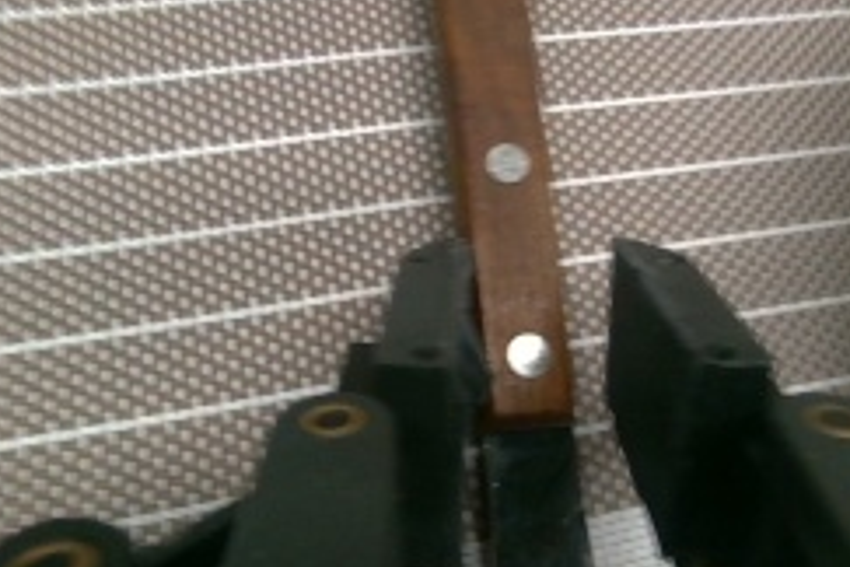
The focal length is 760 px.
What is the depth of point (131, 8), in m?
0.121
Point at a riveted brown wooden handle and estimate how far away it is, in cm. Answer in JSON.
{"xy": [505, 211], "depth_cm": 10.1}
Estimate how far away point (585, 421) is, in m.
0.104
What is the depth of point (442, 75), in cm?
11.3
